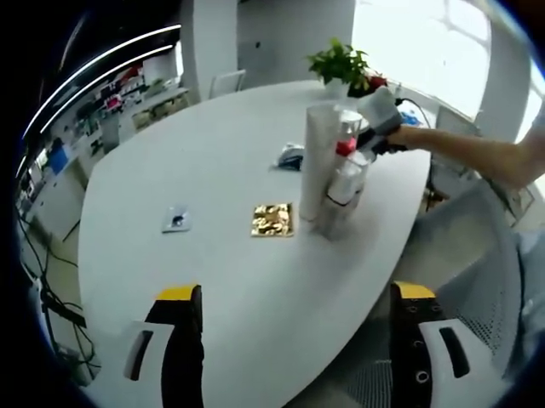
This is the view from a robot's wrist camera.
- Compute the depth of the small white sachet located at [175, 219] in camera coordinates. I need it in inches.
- About 11.0 in from the camera.
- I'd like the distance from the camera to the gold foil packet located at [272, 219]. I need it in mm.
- Looks like 285 mm.
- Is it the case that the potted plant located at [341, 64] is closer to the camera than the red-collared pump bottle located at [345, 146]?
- Nope.
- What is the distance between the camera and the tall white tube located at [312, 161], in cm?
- That's 17.2 cm.
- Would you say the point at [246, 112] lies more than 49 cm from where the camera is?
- Yep.
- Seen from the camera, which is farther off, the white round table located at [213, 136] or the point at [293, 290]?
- The more distant is the white round table located at [213, 136].
